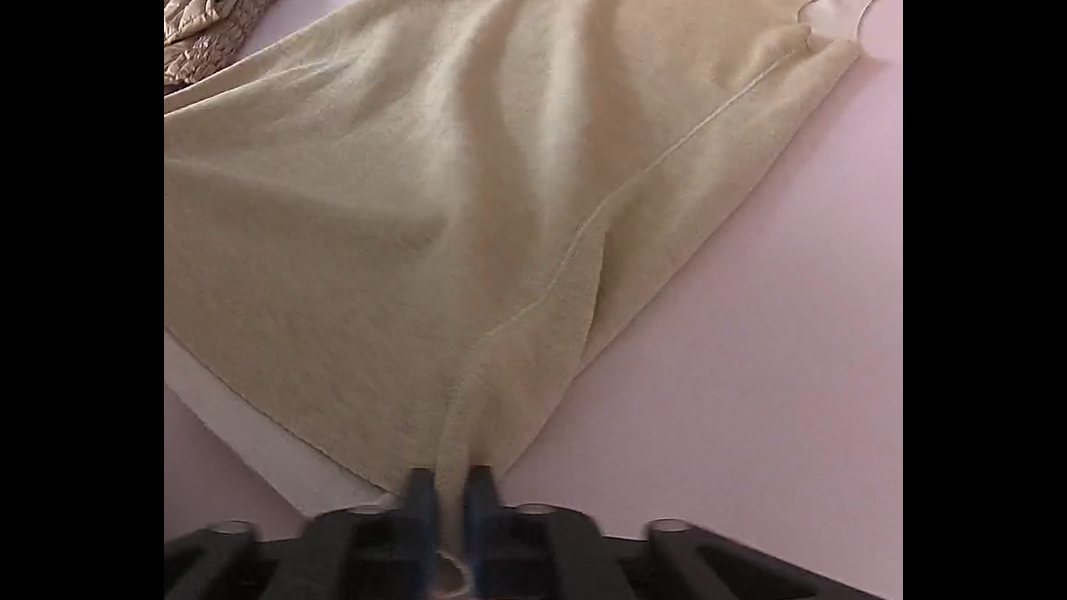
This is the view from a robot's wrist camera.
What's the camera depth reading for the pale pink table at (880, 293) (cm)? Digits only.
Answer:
24
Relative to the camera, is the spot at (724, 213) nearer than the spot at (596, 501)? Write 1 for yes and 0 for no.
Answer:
0
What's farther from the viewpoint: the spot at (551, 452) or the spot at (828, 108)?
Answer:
spot at (828, 108)
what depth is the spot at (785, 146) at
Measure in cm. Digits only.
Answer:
27
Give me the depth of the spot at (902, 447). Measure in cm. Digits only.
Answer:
20
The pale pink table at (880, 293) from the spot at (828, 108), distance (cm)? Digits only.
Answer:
11
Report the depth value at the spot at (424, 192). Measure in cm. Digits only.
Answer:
24
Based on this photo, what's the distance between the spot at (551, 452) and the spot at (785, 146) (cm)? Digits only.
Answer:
17
